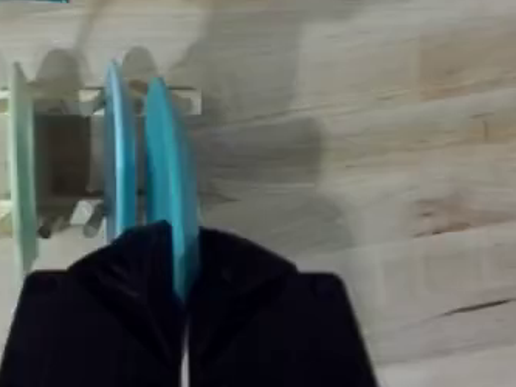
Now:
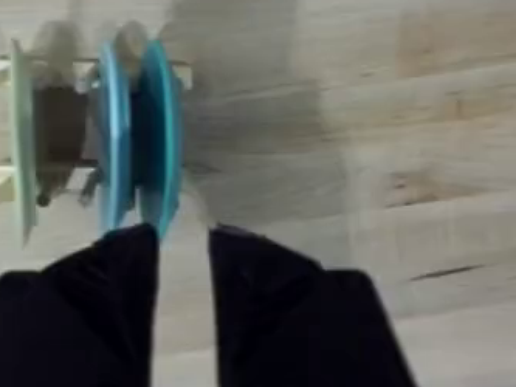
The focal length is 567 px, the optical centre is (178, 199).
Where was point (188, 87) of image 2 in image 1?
[197, 112]
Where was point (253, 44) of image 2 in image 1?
[267, 68]
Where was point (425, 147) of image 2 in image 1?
[451, 173]
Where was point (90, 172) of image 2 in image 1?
[96, 204]
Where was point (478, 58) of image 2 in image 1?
[502, 78]
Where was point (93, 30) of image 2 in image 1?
[99, 57]
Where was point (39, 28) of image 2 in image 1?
[44, 56]
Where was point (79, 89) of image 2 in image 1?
[83, 114]
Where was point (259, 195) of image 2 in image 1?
[278, 226]
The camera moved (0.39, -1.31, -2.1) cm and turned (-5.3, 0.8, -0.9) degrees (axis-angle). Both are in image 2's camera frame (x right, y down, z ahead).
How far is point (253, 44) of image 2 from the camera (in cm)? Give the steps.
Match in image 1: (267, 68)
Lens distortion: small
With the camera's turn undone = (267, 68) rotated by (5.3, -0.8, 0.9) degrees = (264, 13)
Disparity in y = 13 - 44 = -31 px
Pixels from centre = 13 - 199 = -186 px
Depth = (focal length · move down - pixels from centre · move ahead) / disparity = (567 · (-1.31) - (-186) · (-2.1)) / (-31) = (-742.77 - 390.6) / (-31) = -1133.37 / (-31) = 36.6 cm
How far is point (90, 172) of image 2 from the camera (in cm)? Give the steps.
Match in image 1: (96, 204)
Lens distortion: small
With the camera's turn undone = (96, 204) rotated by (5.3, -0.8, 0.9) degrees = (88, 150)
Disparity in y = 150 - 172 = -22 px
Pixels from centre = 150 - 199 = -49 px
Depth = (focal length · move down - pixels from centre · move ahead) / disparity = (567 · (-1.31) - (-49) · (-2.1)) / (-22) = (-742.77 - 102.9) / (-22) = -845.67 / (-22) = 38.4 cm
